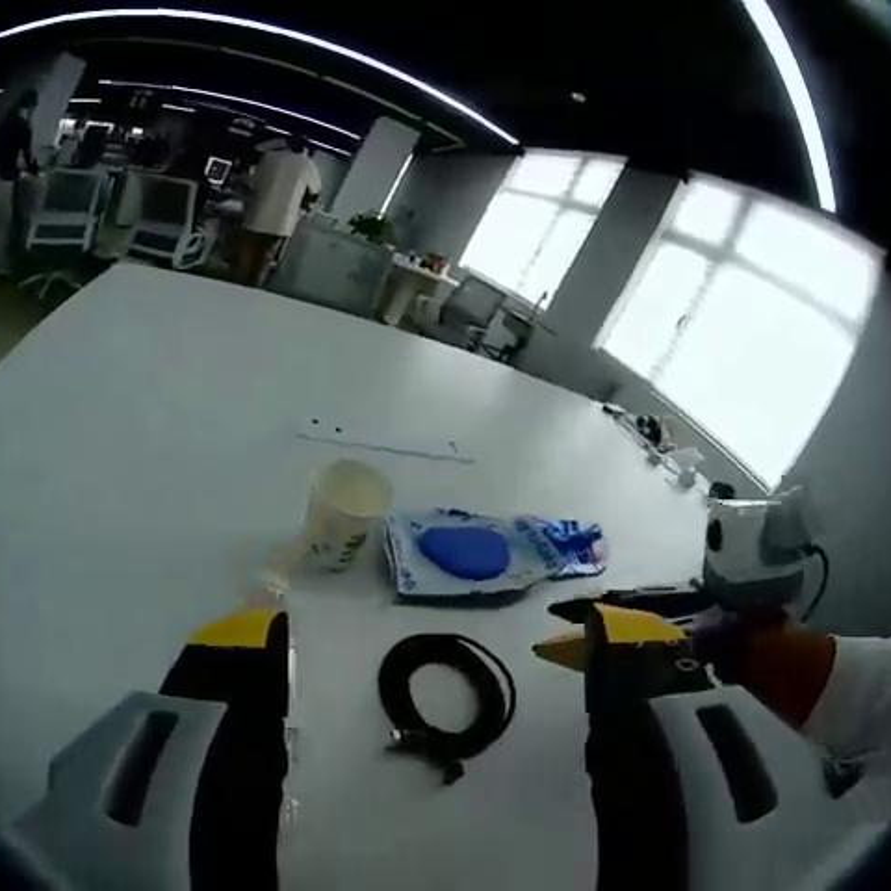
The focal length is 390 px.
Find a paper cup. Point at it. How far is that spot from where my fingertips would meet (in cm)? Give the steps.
Where the fingertips would meet: pixel (429, 592), depth: about 12.4 cm
Paper cup: pixel (353, 492), depth: about 31.8 cm
Ahead = object depth - fingertip depth = 31.8 - 12.4 = 19.4 cm
Right of the fingertips: about -6.6 cm
Down from the fingertips: about -0.8 cm
Straight-line distance = sqrt(ahead^2 + right^2 + down^2) = sqrt(19.4^2 + (-6.6)^2 + (-0.8)^2) = 20.5 cm
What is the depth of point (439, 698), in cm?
25.7
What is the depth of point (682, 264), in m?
2.202
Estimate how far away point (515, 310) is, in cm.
347.6
